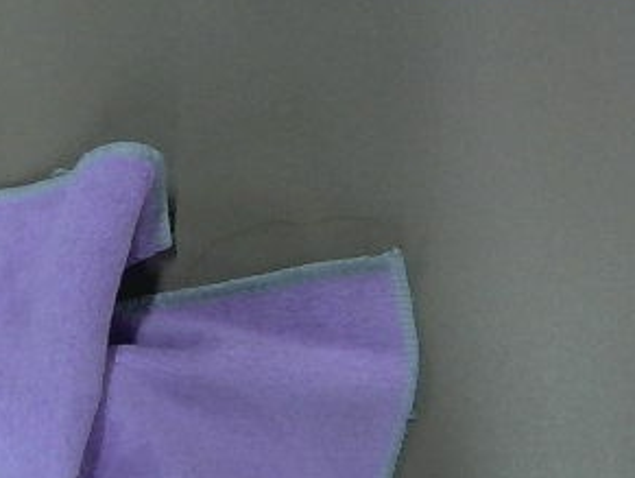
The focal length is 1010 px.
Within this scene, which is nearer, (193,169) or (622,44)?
(622,44)

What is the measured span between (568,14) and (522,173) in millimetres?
56

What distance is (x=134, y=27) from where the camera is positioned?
0.351 metres

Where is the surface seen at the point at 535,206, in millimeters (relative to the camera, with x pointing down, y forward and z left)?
(-11, 336, -74)

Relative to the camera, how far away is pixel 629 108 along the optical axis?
1.070 feet

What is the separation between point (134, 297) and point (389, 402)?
0.094m

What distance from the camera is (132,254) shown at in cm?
34.4

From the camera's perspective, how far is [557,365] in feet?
1.125

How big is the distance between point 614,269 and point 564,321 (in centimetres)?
2.5

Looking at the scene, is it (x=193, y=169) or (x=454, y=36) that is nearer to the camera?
(x=454, y=36)

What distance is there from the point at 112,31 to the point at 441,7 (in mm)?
113

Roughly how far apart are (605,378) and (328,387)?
3.70 inches

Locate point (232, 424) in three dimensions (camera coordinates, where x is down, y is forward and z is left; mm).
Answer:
(59, 337, 27)

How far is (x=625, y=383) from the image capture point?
13.38 inches

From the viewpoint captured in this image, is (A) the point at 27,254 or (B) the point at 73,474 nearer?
(B) the point at 73,474

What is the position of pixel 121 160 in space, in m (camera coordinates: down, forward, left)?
(-0.025, 0.325, 0.061)

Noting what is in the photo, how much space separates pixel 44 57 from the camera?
1.175ft

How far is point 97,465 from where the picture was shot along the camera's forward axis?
1.055 feet

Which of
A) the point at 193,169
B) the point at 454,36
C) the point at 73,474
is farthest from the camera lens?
the point at 193,169

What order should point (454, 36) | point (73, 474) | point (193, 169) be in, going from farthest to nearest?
point (193, 169)
point (454, 36)
point (73, 474)

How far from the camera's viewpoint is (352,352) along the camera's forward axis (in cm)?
34.3

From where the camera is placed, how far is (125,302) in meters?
0.357

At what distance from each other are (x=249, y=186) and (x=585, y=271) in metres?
0.119
